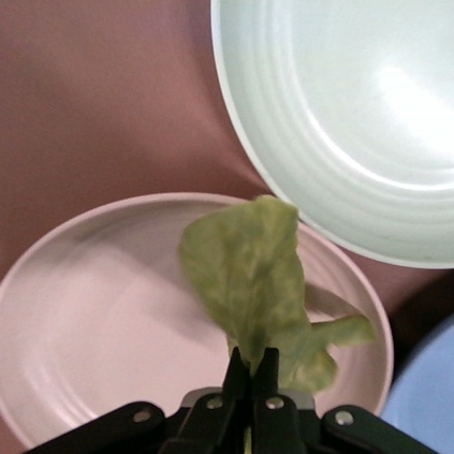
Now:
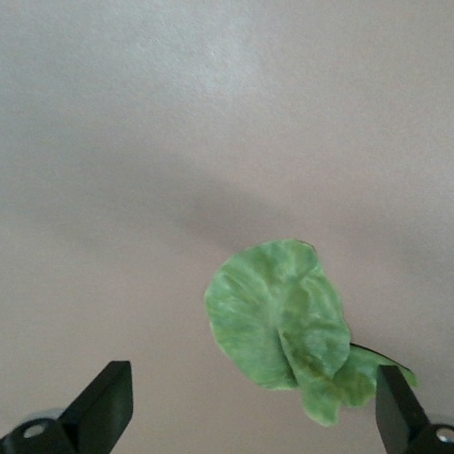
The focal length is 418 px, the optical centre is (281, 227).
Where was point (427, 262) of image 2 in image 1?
out of view
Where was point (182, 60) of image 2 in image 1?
out of view
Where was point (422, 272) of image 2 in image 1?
out of view
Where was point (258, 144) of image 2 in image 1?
out of view
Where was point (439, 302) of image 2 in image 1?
out of view
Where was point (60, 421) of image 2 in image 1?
on the gripper
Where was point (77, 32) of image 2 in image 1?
out of view
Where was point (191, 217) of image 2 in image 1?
out of view
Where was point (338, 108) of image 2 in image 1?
out of view
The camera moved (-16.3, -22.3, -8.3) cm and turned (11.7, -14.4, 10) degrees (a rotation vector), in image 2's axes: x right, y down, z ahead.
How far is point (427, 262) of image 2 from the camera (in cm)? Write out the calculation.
Match in image 1: out of view, so can't triangulate
Depth ≈ 24.6 cm
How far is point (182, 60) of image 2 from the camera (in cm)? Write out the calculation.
Match in image 1: out of view, so can't triangulate
Depth ≈ 24.0 cm
